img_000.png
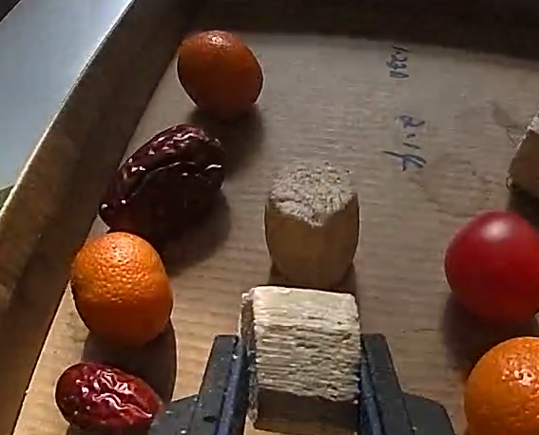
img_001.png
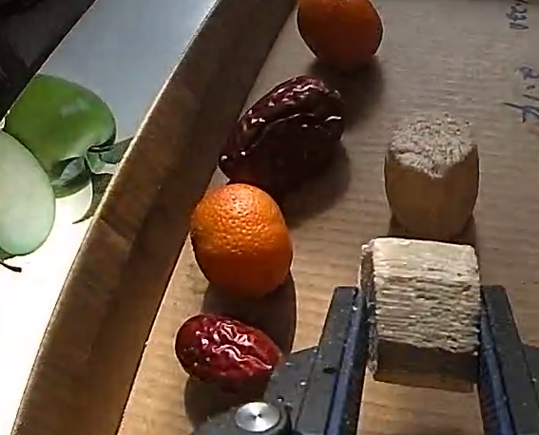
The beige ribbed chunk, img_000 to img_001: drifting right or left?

right

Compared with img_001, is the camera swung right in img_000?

yes

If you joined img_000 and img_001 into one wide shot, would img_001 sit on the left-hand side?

yes

